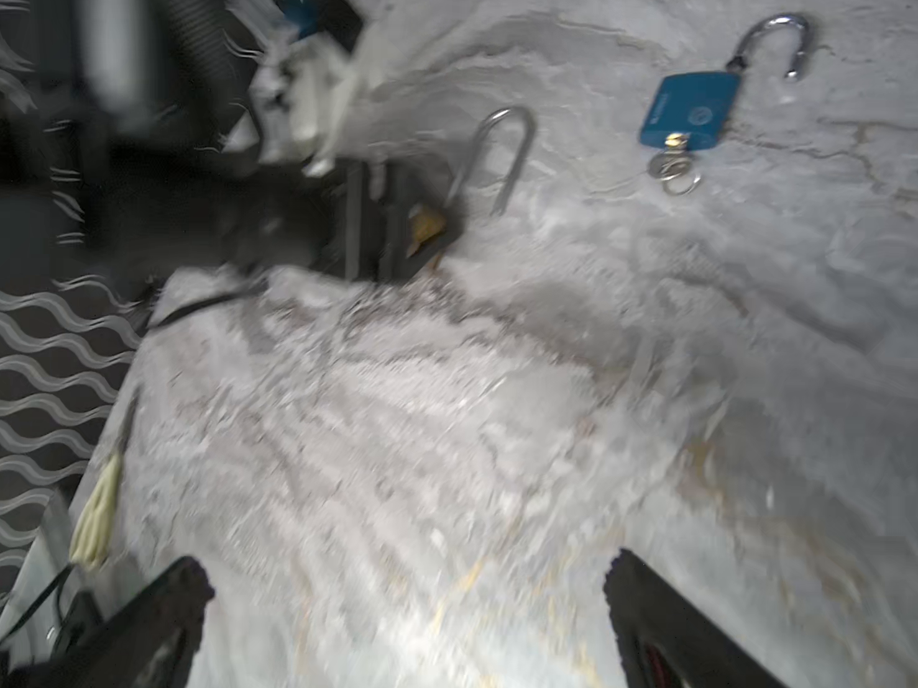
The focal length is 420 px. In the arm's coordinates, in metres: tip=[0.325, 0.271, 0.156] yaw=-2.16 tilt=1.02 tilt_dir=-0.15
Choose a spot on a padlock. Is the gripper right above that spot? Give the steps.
Padlock: at (695, 97)
Where the gripper would land: (572, 553)
Gap right in the picture ~ 0.103 m
Gap up in the picture ~ 0.208 m
Picture right, in the arm's axes = (cos(yaw), sin(yaw)) = (cos(-2.16), sin(-2.16)) = (-0.556, -0.831)
Picture up, in the arm's axes = (-sin(yaw), cos(yaw)) = (0.831, -0.556)
Move = gap right * picture right + gap up * picture up = 0.103 * (-0.556, -0.831) + 0.208 * (0.831, -0.556) = (0.116, -0.201) m
New position = tip + move = (0.325, 0.271) + (0.116, -0.201) = (0.441, 0.070) m
Length of the move = sqrt(0.116**2 + (-0.201)**2) = 0.232 m
Lined up (within 0.02 m)? 0.232 >= 0.02, so no
